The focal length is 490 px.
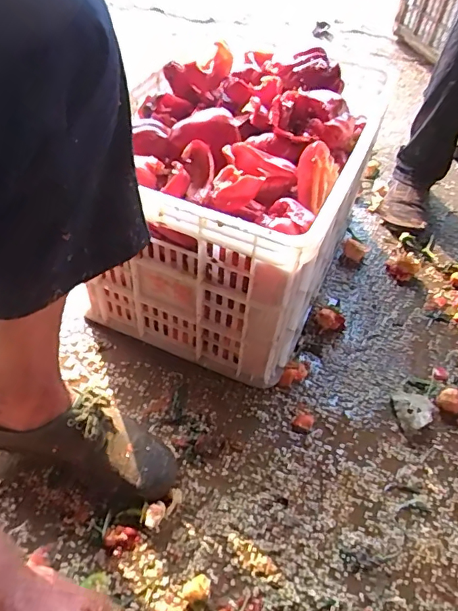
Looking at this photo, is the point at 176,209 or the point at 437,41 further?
the point at 437,41

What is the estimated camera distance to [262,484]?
601mm

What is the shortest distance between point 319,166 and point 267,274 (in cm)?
14.7

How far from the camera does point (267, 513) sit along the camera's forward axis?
578 mm

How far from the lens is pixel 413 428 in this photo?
645 millimetres

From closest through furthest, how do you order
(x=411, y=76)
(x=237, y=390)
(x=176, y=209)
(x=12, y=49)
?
1. (x=12, y=49)
2. (x=176, y=209)
3. (x=237, y=390)
4. (x=411, y=76)

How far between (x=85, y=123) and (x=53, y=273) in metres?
0.15

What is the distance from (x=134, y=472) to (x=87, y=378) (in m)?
0.19

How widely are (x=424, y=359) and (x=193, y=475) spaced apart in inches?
15.03

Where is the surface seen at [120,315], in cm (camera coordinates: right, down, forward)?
(-16.2, 1.5, 72.1)

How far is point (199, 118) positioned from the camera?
0.63 m

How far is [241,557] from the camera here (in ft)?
1.79

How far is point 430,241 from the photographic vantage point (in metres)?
0.88

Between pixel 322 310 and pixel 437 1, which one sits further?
pixel 437 1

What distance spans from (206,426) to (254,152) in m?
0.36

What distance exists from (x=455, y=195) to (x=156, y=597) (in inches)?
34.24

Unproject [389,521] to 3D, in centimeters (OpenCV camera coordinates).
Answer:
(19.0, 25.5, 57.5)

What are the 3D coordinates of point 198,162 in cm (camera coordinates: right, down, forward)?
(-3.8, -17.5, 59.7)

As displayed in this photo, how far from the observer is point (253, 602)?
51.7 centimetres

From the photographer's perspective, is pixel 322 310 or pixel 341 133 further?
pixel 322 310

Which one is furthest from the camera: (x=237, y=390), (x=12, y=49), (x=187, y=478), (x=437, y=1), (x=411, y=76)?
(x=411, y=76)

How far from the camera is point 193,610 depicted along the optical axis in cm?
50.7

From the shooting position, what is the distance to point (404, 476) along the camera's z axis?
2.007ft
